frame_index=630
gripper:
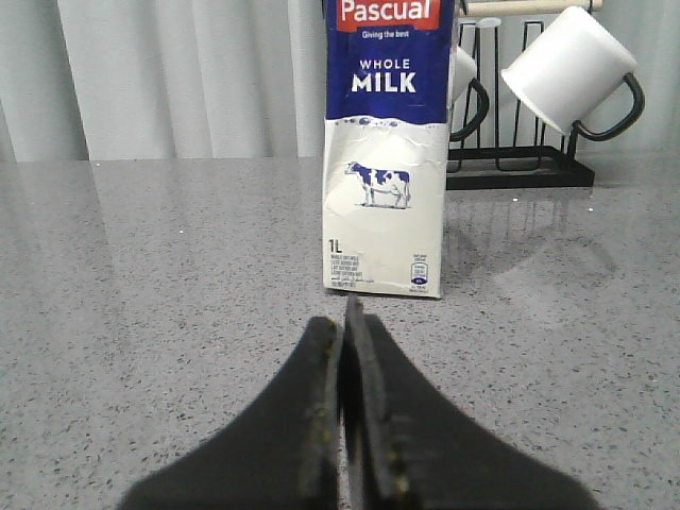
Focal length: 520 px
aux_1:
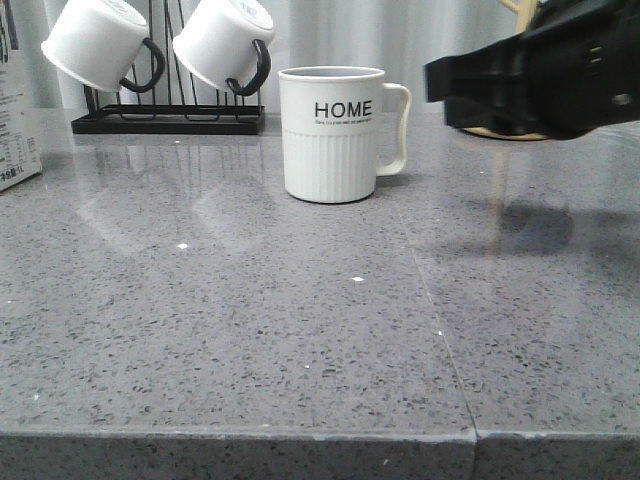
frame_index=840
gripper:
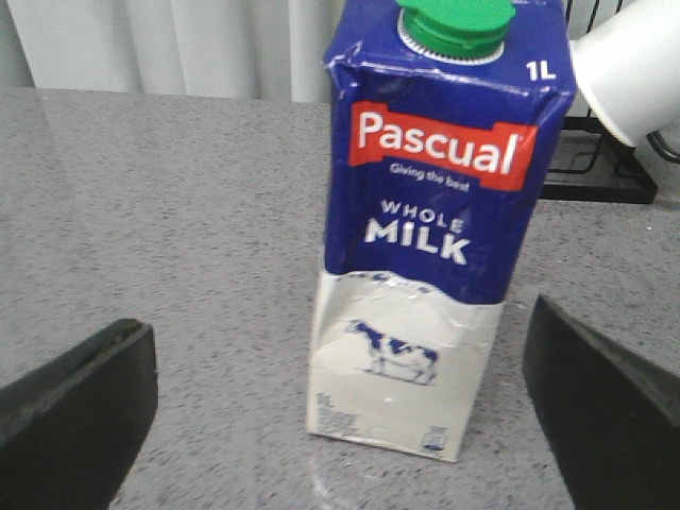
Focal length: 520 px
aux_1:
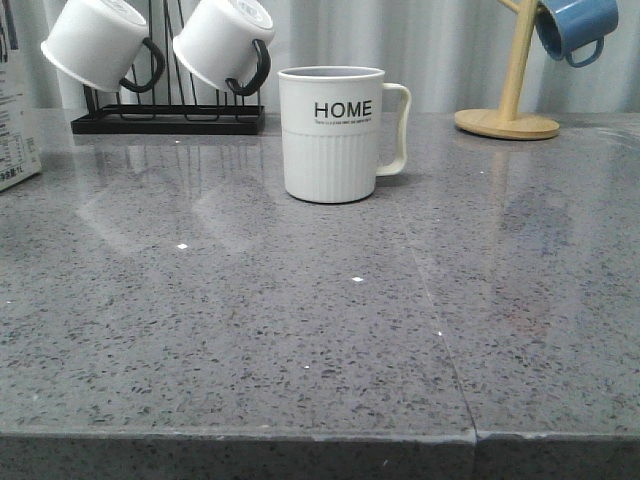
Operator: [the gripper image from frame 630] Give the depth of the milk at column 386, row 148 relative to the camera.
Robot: Around 29.7 cm
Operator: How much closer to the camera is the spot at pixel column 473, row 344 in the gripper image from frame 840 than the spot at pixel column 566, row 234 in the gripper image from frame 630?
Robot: 22.6 cm
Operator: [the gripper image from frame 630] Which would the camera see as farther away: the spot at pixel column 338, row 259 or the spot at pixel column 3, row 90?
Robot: The spot at pixel column 3, row 90
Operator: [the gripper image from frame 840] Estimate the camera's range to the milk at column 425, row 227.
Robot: Around 17.6 cm
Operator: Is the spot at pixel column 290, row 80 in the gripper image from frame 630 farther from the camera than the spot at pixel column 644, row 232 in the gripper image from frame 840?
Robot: Yes
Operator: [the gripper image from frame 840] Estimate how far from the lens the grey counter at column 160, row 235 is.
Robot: Around 39.1 cm
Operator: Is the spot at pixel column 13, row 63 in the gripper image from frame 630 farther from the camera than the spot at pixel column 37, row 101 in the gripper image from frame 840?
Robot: Yes
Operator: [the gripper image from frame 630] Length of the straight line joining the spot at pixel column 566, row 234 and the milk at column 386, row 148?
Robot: Around 20.7 cm
